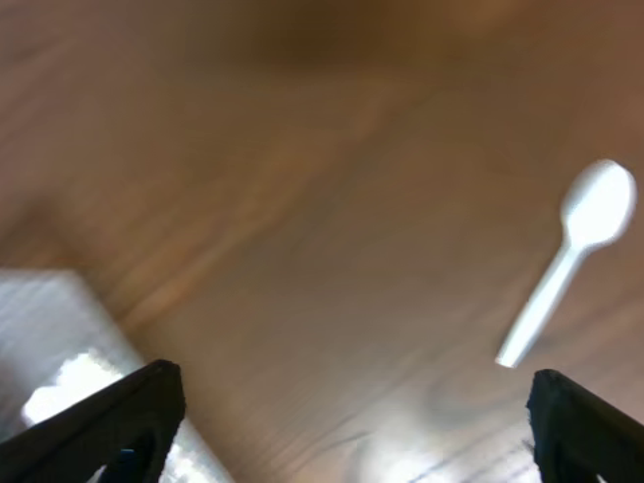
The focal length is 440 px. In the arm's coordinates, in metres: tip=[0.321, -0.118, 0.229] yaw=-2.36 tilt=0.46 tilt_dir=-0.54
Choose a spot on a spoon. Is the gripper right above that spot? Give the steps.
Spoon: at (596, 209)
Where the gripper would land: (392, 289)
Gap right in the image ≈ 0.149 m
Gap up in the image ≈ 0.061 m
Image right, in the arm's axes = (cos(yaw), sin(yaw)) = (cos(-2.36), sin(-2.36)) = (-0.710, -0.704)
Image up, in the arm's axes = (-sin(yaw), cos(yaw)) = (0.704, -0.710)
Move = gap right × image right + gap up × image up = 0.149 × (-0.710, -0.704) + 0.061 × (0.704, -0.710) = (-0.063, -0.148) m
Goal = tip + move = (0.321, -0.118) + (-0.063, -0.148) = (0.258, -0.266) m
Distance to move = √((-0.063)² + (-0.148)²) = 0.161 m
Lined up (within 0.02 m)? 0.161 ≥ 0.02, so no
